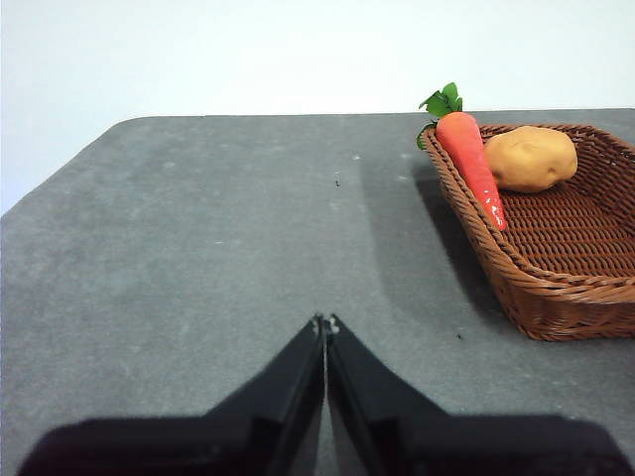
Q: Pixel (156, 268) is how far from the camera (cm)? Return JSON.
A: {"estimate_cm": 36.0}
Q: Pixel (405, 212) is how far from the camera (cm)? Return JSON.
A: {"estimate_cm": 43.8}
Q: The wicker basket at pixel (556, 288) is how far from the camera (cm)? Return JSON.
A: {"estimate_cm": 24.0}
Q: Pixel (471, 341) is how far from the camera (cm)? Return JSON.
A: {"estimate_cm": 29.0}
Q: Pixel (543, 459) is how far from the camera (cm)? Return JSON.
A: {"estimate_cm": 5.2}
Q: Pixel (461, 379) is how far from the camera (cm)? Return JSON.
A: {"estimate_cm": 26.5}
